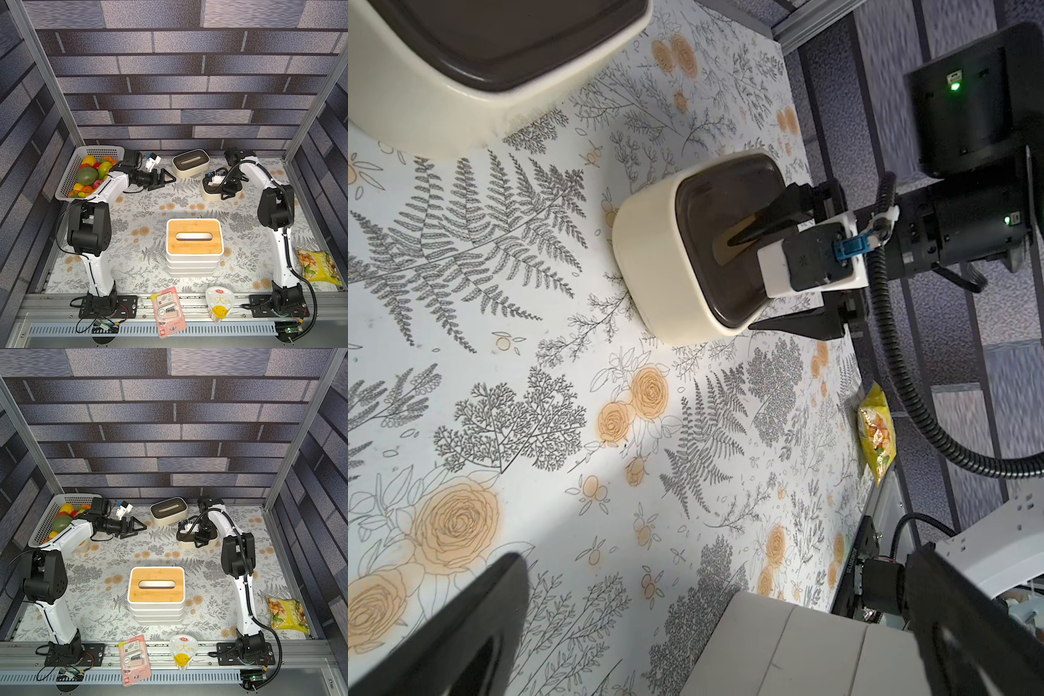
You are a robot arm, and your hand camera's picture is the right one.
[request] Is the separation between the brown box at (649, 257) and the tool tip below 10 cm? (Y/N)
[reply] N
